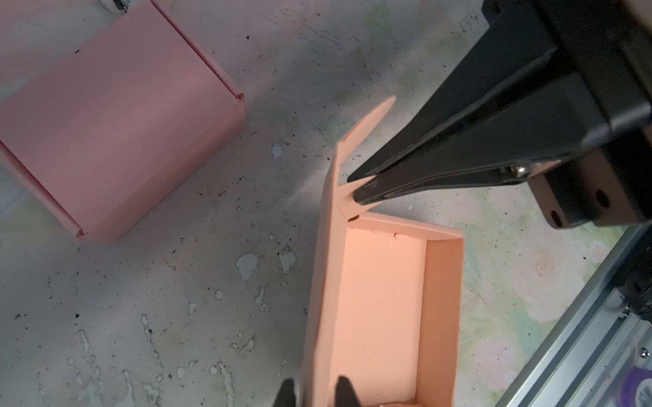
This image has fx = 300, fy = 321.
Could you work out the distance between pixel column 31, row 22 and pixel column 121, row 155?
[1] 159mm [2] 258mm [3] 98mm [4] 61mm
1
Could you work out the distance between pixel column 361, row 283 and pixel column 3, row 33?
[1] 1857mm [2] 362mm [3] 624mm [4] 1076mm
2
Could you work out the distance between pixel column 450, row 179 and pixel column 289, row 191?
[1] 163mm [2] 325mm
1
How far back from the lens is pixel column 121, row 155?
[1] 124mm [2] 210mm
2
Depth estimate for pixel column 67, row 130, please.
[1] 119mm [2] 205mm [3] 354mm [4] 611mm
2
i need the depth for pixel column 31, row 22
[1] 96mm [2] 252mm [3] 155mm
2
